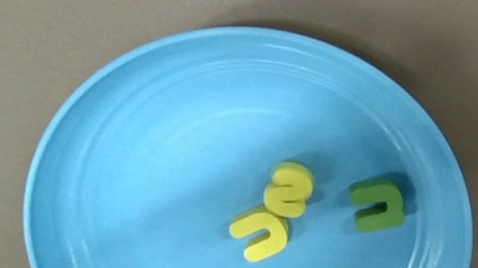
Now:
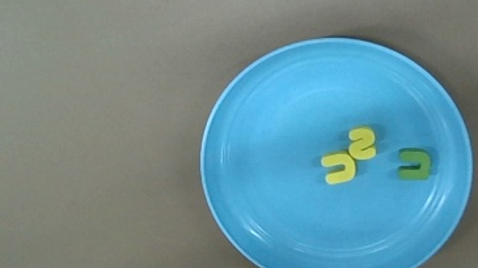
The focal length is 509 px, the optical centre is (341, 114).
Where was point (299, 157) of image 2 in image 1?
[197, 228]
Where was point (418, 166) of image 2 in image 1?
[384, 207]
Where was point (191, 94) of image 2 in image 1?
[6, 164]
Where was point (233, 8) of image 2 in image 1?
[30, 14]
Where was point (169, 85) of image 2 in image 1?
out of view
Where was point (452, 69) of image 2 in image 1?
[407, 44]
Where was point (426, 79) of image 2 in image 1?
[361, 68]
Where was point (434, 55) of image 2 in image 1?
[372, 26]
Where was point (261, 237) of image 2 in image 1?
out of view
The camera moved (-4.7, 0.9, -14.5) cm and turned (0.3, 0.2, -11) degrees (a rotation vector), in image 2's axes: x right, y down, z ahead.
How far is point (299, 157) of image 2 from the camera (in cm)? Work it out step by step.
Match in image 1: (197, 228)
Lens distortion: small
With the camera's turn undone = (197, 228) rotated by (-0.3, -0.2, 11) degrees = (176, 201)
Shift in x = 176 - 299 = -123 px
Pixels from centre = 176 - 341 = -165 px
Depth = (focal length * move right - pixels from centre * move ahead) / shift = (509 * (-4.7) - (-165) * (-14.5)) / (-123) = (-2392.3 - 2392.5) / (-123) = -4784.8 / (-123) = 38.9 cm
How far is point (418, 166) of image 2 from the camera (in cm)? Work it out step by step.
Match in image 1: (384, 207)
Lens distortion: small
With the camera's turn undone = (384, 207) rotated by (-0.3, -0.2, 11) degrees = (363, 216)
Shift in x = 363 - 418 = -55 px
Pixels from centre = 363 - 341 = 22 px
Depth = (focal length * move right - pixels from centre * move ahead) / shift = (509 * (-4.7) - 22 * (-14.5)) / (-55) = (-2392.3 - (-319)) / (-55) = -2073.3 / (-55) = 37.7 cm
